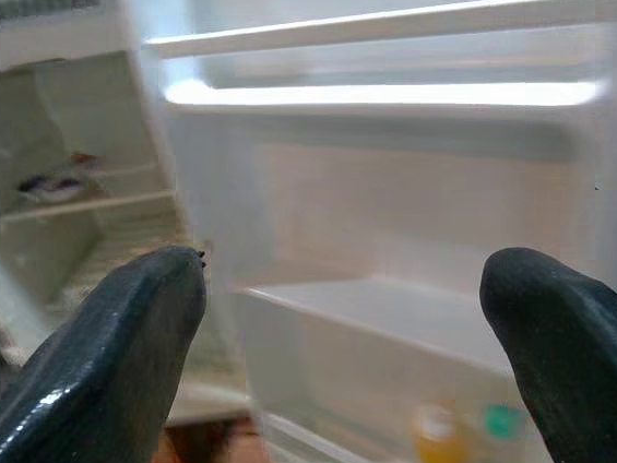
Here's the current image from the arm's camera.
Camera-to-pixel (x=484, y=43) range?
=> Approximately 25.1 centimeters
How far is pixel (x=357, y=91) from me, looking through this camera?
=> Approximately 29.4 centimeters
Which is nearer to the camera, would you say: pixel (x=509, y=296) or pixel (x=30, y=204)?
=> Pixel (x=509, y=296)
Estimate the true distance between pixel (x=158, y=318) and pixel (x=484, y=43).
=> Approximately 24.8 centimeters
